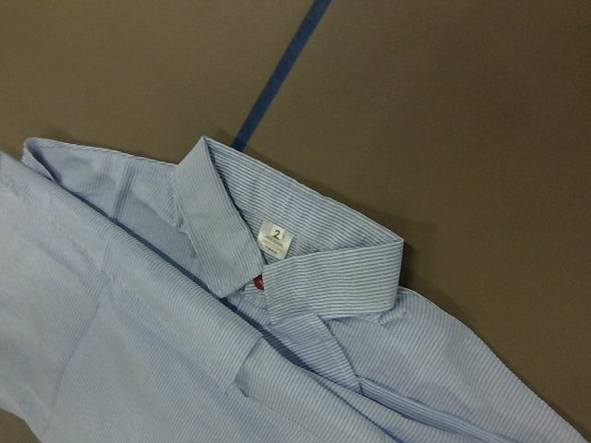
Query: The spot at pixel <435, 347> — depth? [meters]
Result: Roughly 0.28 m.
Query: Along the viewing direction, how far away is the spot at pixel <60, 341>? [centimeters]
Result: Estimated at 41 cm.
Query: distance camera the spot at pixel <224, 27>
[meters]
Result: Looks like 0.30 m.
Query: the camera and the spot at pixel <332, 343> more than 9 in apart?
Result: Yes
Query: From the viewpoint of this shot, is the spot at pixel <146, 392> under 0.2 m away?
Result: No
